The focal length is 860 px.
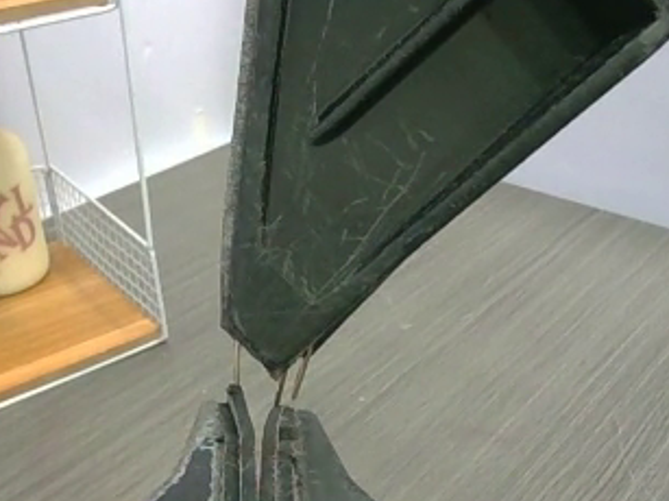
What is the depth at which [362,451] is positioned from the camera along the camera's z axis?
0.52 meters

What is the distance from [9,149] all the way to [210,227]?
0.696ft

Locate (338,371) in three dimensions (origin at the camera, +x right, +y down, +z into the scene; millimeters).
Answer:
(3, 85, 594)

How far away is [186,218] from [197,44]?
9.24 inches

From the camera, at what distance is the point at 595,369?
0.60 m

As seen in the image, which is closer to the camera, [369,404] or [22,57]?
[369,404]

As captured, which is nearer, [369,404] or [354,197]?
[354,197]

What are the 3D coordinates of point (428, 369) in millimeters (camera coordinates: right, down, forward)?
(65, 83, 597)

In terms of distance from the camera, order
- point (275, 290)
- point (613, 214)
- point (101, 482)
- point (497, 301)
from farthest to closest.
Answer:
1. point (613, 214)
2. point (497, 301)
3. point (101, 482)
4. point (275, 290)

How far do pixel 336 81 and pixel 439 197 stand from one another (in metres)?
0.02

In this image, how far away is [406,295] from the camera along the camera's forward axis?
2.243 ft

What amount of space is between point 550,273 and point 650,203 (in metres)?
0.17

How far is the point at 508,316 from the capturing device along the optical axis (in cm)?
65.7

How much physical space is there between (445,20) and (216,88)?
881 mm

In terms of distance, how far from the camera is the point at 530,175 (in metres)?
0.89

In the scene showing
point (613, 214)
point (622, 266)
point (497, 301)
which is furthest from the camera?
point (613, 214)

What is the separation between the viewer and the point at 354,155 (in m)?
0.13

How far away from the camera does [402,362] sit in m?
0.60

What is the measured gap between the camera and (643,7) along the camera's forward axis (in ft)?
0.41

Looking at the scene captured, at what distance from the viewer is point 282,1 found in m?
0.12

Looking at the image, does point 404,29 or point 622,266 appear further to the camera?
point 622,266

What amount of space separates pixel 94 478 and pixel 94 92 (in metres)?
0.47

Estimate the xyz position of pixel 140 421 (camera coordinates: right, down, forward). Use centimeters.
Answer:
(-12.6, 11.1, 54.5)
